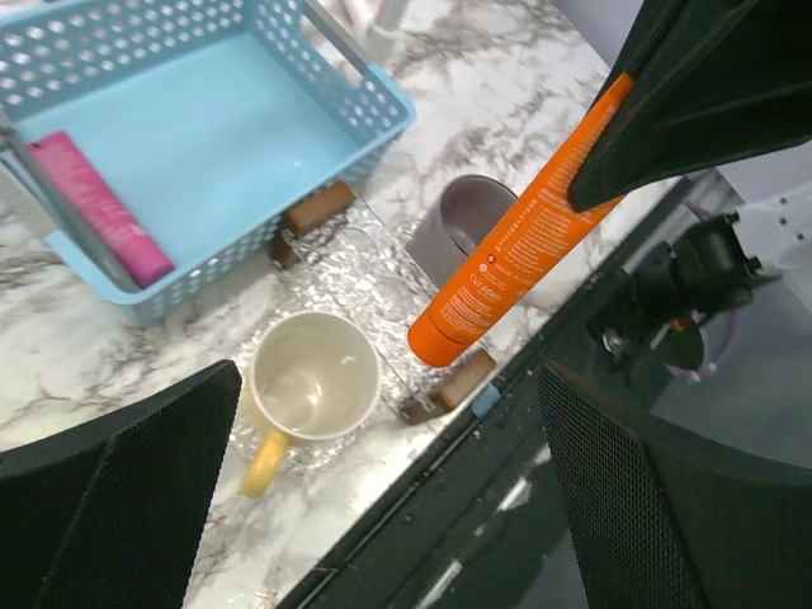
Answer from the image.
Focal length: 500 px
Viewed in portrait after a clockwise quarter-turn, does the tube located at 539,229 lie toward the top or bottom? bottom
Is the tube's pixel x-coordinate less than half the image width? no
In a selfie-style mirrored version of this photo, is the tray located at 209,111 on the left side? no
